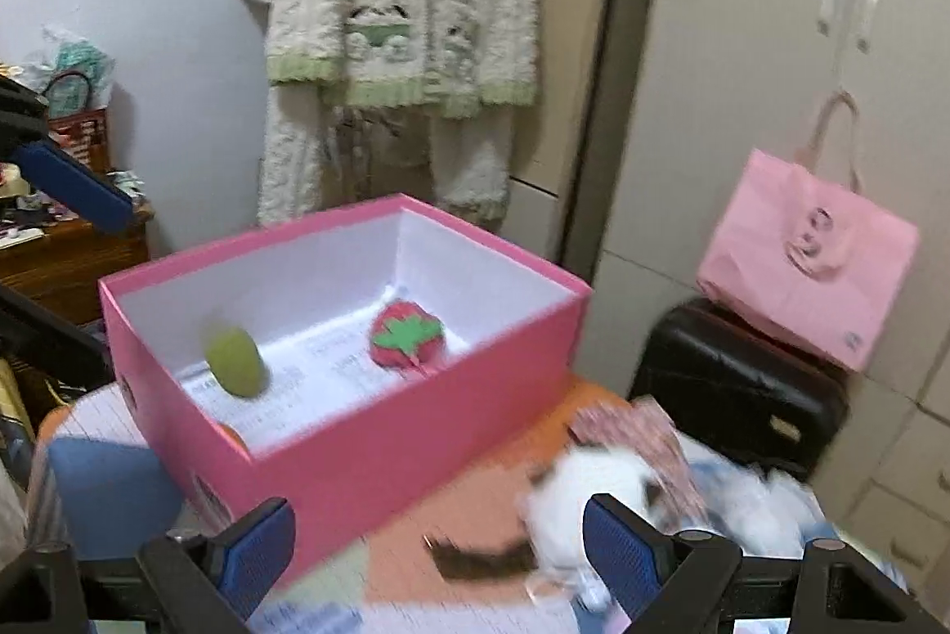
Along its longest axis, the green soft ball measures 5.9 cm.
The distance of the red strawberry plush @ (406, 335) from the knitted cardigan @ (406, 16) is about 76.7 cm.
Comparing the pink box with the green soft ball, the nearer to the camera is the pink box.
